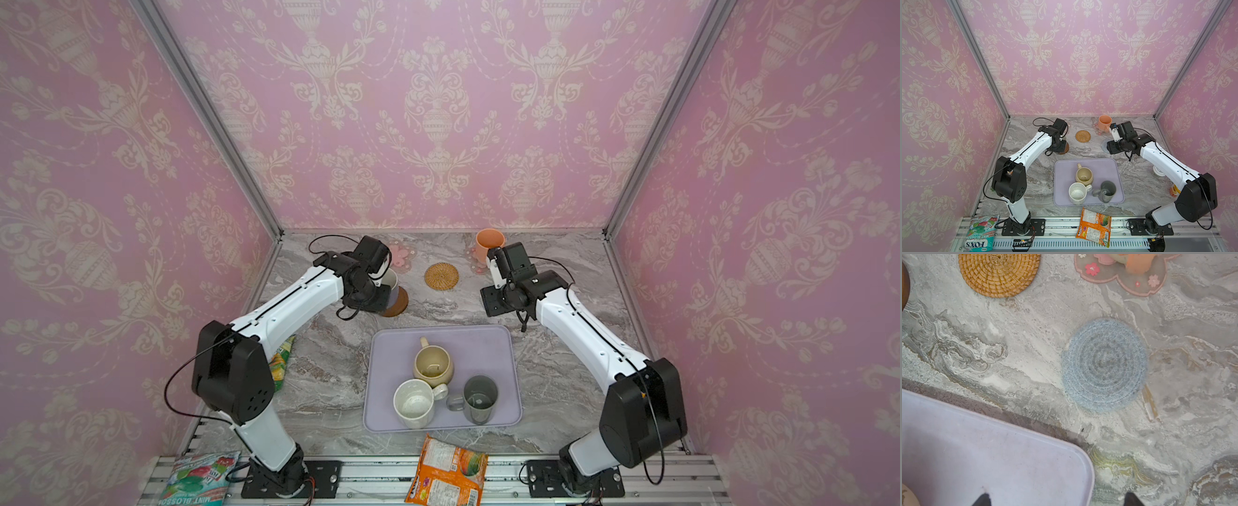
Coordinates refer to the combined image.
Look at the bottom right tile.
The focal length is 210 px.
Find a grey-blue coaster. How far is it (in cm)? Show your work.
Pixel: (1104, 365)
Opposite edges: (1102, 317), (1106, 411)
Apparent size = √((1106 − 1102)² + (411 − 317)²) = 94 px
Actual size ≈ 10.9 cm
Depth = focal length × actual size ÷ apparent size = 210 × 10.9 ÷ 94 = 24.4 cm
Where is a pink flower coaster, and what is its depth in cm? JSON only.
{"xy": [1142, 281], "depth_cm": 27.0}
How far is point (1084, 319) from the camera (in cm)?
26.9
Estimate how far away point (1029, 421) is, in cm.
25.5
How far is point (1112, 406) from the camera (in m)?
0.25
